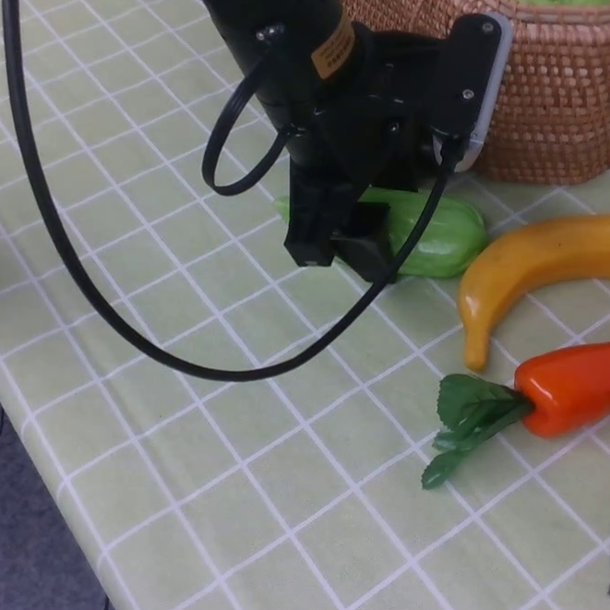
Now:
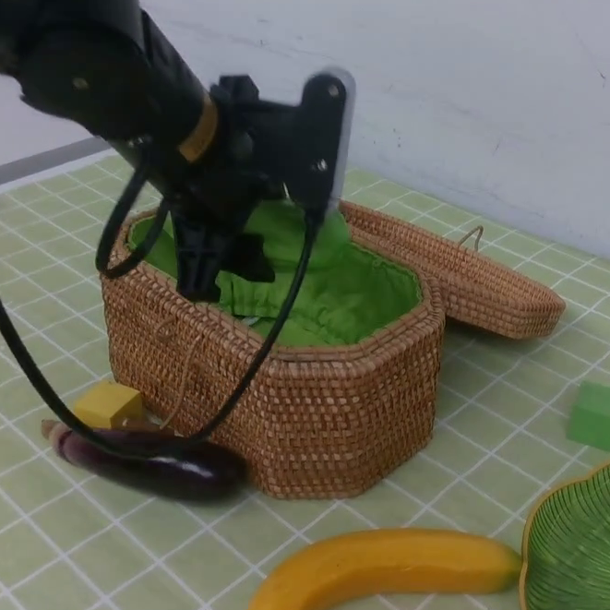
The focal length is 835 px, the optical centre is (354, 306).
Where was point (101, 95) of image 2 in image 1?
moved
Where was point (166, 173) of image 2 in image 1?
moved
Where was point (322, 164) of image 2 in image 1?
moved
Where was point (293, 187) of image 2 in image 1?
moved
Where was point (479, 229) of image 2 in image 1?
out of view
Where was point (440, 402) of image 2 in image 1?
out of view
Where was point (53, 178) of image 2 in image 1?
out of view
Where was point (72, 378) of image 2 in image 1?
hidden
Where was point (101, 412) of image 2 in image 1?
hidden
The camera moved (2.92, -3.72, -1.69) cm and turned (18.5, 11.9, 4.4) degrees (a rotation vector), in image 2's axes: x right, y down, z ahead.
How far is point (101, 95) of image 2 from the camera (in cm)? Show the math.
Match in image 1: it moved, so can't triangulate
Depth by eye ≈ 36.8 cm
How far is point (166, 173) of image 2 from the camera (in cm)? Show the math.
Match in image 1: it moved, so can't triangulate
Depth by eye ≈ 43.7 cm
